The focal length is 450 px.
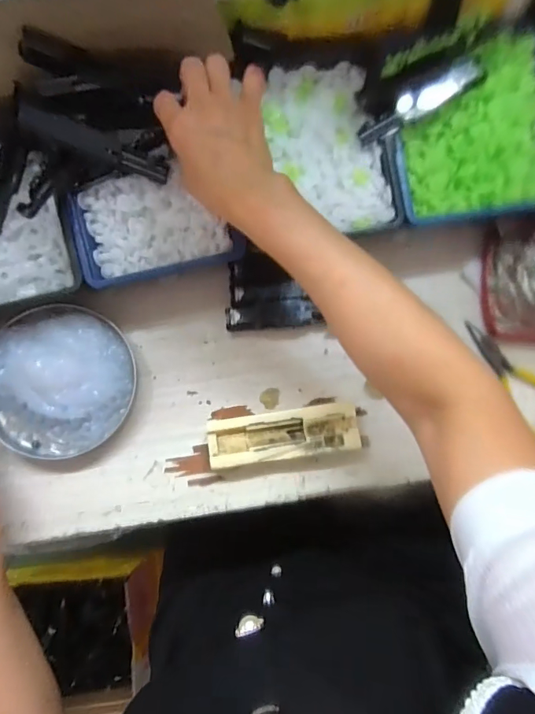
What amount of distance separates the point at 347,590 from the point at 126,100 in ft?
1.623

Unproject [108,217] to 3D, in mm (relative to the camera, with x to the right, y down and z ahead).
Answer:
(-142, -119, 443)

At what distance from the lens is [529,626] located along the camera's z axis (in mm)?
176

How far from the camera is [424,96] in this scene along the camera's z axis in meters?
0.438

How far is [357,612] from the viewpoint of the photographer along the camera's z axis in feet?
1.380

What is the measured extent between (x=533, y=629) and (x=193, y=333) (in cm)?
37.2

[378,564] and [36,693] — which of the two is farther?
[378,564]

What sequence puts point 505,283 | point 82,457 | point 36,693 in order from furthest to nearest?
point 505,283
point 82,457
point 36,693

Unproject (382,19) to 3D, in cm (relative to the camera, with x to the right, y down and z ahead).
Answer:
(10.0, -27.9, 44.2)

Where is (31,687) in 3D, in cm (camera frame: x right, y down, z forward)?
(-19.0, 26.5, 33.0)

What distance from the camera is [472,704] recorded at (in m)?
0.161

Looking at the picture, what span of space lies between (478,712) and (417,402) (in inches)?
7.02

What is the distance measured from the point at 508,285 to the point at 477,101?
0.165 meters

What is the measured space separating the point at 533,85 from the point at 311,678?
23.02 inches

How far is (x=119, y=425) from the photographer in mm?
439

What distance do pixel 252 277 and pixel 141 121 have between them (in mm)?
157

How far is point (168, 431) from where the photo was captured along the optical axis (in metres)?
0.437

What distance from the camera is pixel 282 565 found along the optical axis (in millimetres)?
456

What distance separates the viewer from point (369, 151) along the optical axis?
1.457 ft

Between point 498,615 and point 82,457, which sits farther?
point 82,457

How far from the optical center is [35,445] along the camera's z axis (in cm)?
43.4

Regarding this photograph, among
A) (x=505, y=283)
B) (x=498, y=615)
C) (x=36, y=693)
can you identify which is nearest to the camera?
(x=498, y=615)

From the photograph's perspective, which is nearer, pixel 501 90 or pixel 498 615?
pixel 498 615
